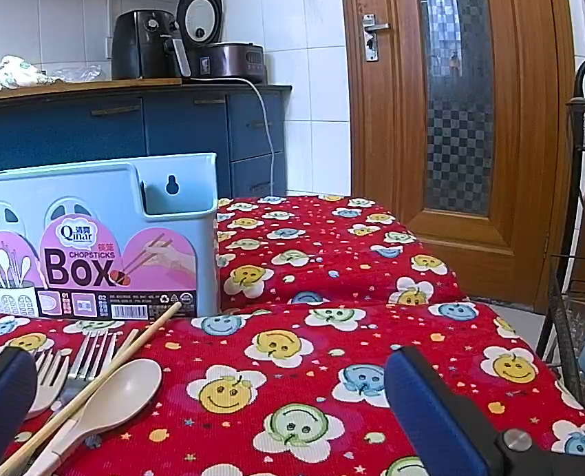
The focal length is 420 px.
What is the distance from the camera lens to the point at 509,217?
140.5cm

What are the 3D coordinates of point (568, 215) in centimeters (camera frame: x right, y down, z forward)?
(38.9, -2.8, 49.7)

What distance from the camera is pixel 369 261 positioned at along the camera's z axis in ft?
1.222

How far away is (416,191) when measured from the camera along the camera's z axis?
1.539 m

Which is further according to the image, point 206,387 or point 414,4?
point 414,4

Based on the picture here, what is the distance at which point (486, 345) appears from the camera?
0.780 feet

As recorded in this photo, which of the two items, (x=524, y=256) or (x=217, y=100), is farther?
(x=524, y=256)

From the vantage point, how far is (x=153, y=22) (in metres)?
1.235

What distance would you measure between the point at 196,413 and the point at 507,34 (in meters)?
1.530

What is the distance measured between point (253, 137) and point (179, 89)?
42.9 cm

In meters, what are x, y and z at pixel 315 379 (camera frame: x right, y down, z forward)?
(0.014, 0.074, 0.213)

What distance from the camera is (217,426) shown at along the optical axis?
0.178 m

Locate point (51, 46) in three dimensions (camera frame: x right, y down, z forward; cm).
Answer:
(-82.2, -68.8, 120.4)

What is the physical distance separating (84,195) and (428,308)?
0.814 feet

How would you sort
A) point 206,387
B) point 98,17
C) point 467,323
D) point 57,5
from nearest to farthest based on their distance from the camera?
point 206,387 < point 467,323 < point 57,5 < point 98,17

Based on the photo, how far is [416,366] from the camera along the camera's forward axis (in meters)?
0.102

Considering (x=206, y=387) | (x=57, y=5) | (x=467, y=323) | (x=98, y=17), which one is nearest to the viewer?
(x=206, y=387)

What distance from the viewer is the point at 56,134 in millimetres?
817

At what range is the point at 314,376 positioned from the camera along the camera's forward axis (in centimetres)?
21.6

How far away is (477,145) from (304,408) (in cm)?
143.4

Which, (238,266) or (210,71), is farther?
(210,71)

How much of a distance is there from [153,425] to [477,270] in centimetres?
154.4

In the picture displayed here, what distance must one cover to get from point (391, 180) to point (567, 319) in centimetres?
124.6
